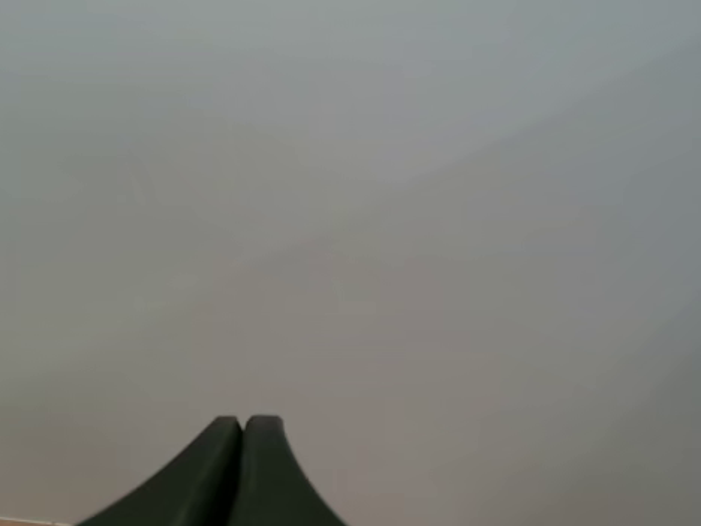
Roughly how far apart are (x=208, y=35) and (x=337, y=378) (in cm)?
25.6

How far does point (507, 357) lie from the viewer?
0.439m

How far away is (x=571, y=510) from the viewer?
52.1cm

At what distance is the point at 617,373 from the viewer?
45.1 cm

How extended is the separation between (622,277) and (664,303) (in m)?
0.041

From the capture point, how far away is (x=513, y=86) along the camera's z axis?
0.349m

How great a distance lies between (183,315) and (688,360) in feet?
1.238

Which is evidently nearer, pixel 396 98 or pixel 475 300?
pixel 396 98

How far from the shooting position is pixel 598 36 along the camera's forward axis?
33.9cm

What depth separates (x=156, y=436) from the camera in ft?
1.536

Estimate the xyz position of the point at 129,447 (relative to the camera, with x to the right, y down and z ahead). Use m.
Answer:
(-0.187, 0.156, 0.473)

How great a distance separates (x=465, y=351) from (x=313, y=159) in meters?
0.184

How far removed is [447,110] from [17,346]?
1.160ft

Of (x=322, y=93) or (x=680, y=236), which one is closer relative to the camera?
(x=322, y=93)

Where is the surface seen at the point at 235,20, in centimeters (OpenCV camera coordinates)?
(-6.4, -13.6, 32.5)

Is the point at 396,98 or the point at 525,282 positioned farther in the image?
the point at 525,282

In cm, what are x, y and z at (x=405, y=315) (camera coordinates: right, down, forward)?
(3.8, 3.8, 41.9)

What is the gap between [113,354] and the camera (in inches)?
16.81

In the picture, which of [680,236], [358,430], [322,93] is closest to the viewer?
[322,93]

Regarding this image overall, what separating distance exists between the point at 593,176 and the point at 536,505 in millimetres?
305

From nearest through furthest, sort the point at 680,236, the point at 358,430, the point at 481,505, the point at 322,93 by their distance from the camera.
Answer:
the point at 322,93
the point at 680,236
the point at 358,430
the point at 481,505

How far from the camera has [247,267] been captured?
39.5 centimetres

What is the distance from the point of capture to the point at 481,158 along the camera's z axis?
367 millimetres
